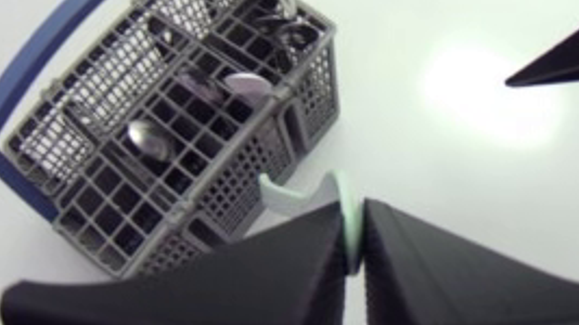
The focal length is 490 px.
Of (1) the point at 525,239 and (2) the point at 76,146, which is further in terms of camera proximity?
(1) the point at 525,239

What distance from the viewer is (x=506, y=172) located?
1.248ft

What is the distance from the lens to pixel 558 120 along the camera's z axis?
389 mm

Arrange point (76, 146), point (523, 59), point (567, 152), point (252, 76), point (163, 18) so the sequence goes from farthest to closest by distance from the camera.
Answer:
point (523, 59)
point (567, 152)
point (163, 18)
point (76, 146)
point (252, 76)

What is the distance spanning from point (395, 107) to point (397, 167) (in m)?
0.057

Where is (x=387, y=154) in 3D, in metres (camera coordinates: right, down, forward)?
(0.081, -0.006, 0.403)

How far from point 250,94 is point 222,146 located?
0.036 meters

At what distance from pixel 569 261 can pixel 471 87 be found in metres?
0.177

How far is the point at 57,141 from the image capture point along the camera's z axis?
1.056 feet

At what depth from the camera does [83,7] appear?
224mm

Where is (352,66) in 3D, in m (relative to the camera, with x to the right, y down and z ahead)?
(0.057, -0.088, 0.440)

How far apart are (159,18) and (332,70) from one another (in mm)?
134

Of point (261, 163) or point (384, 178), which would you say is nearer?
point (261, 163)

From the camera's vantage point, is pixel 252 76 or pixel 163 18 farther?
pixel 163 18

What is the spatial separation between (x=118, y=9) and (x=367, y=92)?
298 mm

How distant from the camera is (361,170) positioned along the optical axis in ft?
1.316

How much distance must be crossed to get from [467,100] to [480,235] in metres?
0.122

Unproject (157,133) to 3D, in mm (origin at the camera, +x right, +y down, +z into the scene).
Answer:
(-78, -16, 282)

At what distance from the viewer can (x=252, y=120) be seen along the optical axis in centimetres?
29.6

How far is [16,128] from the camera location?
0.321m

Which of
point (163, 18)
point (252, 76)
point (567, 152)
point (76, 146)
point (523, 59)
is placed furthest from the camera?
point (523, 59)

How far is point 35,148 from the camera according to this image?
0.315 metres

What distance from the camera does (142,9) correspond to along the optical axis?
35.0cm
